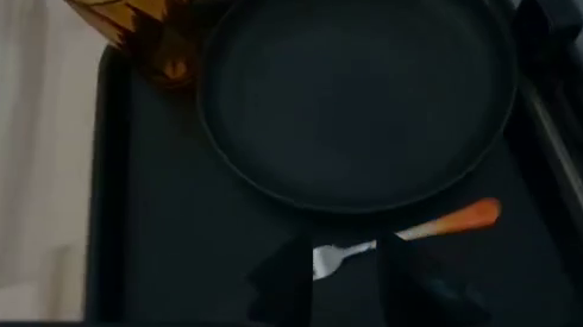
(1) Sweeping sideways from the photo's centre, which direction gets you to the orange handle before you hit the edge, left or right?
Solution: right
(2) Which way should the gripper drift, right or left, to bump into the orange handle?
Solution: right
